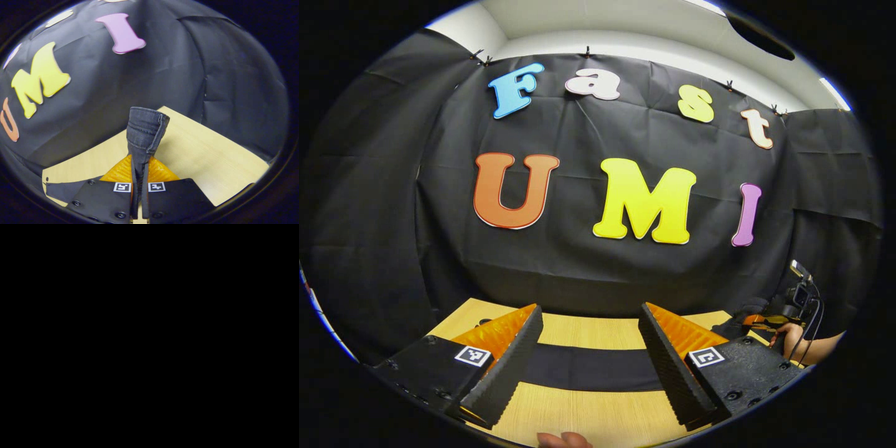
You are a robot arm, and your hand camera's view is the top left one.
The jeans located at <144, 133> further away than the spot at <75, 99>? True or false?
False.

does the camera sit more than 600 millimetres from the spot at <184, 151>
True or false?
False.

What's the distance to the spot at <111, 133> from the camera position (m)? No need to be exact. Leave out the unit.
0.46

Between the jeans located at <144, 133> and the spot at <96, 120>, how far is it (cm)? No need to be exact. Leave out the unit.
37

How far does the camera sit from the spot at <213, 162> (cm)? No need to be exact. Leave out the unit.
20

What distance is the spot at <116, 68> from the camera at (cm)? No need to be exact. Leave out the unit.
35

